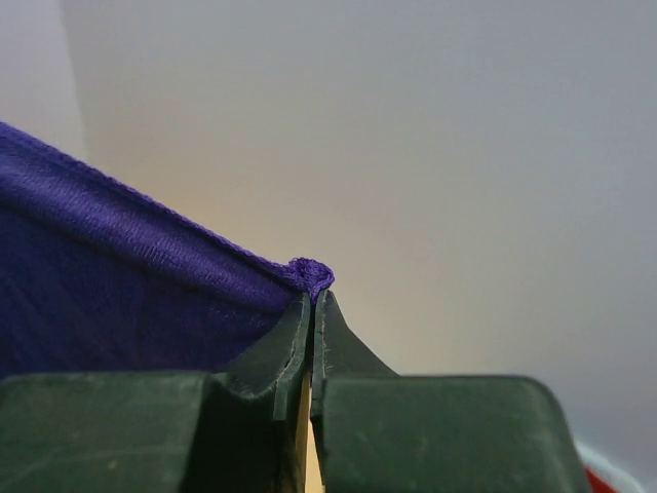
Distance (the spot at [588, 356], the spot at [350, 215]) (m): 0.408
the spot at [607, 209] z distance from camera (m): 0.474
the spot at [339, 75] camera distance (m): 0.529
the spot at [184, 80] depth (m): 0.641
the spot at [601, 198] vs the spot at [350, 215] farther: spot at [350, 215]
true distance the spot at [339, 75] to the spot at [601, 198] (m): 0.354
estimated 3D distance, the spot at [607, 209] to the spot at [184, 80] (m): 0.624
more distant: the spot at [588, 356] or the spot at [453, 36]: spot at [588, 356]
